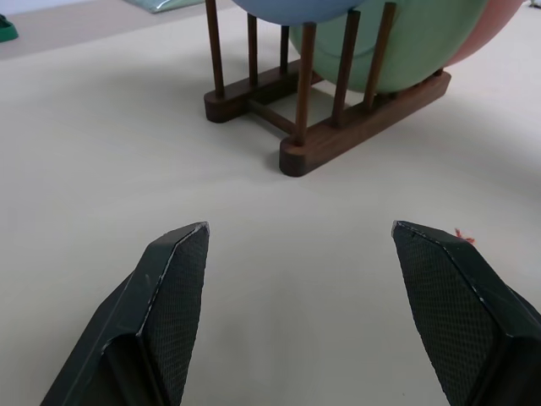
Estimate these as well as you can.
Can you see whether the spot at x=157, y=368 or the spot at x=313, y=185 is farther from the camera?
spot at x=313, y=185
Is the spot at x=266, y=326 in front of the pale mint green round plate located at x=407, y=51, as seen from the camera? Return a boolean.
True
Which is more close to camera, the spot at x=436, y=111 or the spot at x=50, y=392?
spot at x=50, y=392
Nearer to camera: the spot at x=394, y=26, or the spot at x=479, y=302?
spot at x=479, y=302
